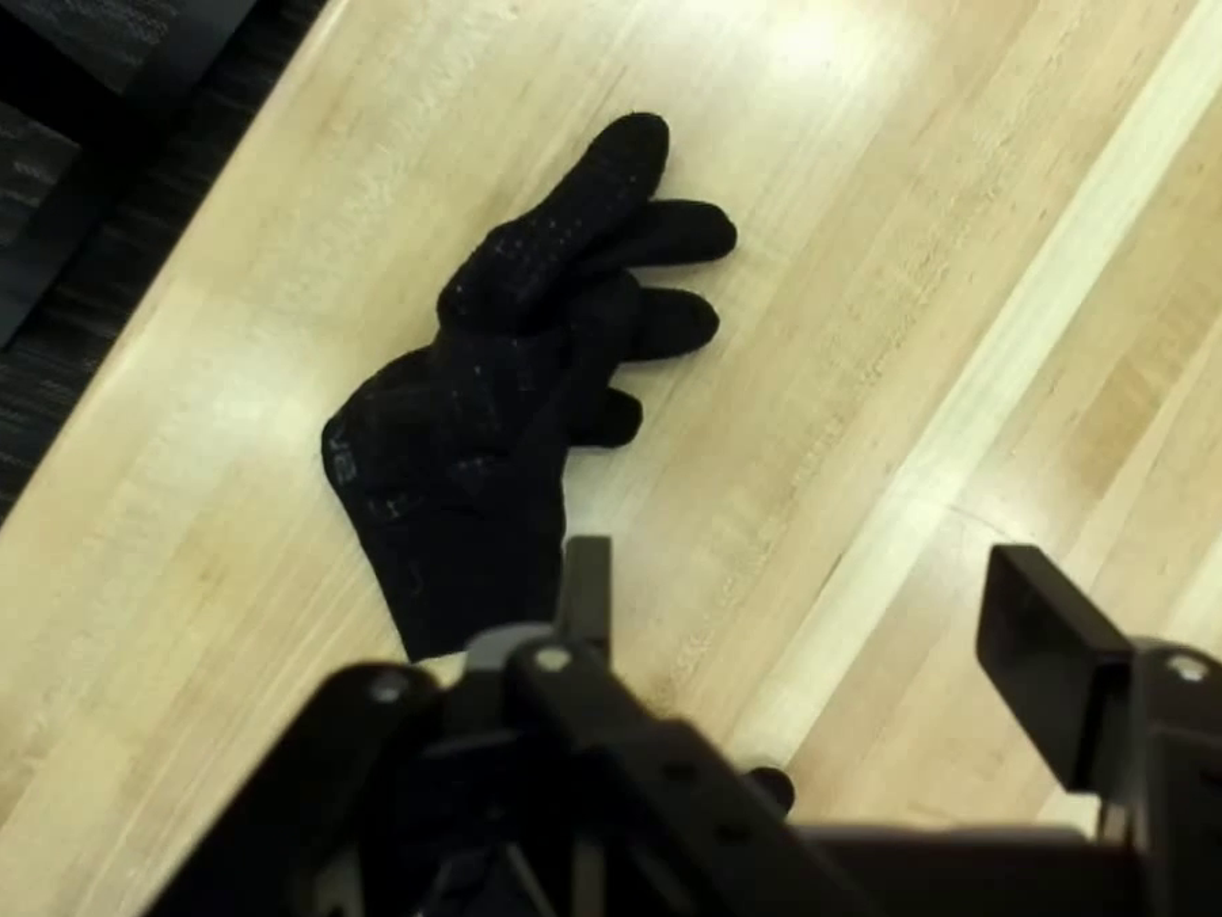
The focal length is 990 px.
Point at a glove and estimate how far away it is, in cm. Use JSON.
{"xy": [498, 407], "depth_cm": 30.3}
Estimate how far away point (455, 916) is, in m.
0.350
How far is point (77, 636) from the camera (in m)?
0.344
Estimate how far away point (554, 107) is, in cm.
34.8
